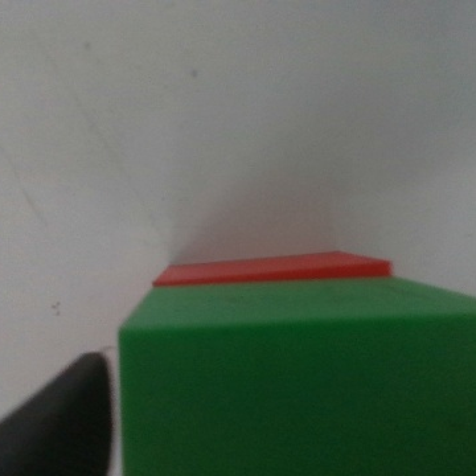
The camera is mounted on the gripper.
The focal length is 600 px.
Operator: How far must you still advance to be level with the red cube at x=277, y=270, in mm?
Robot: ~39mm
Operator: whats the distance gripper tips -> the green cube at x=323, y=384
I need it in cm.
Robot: ~4.8cm
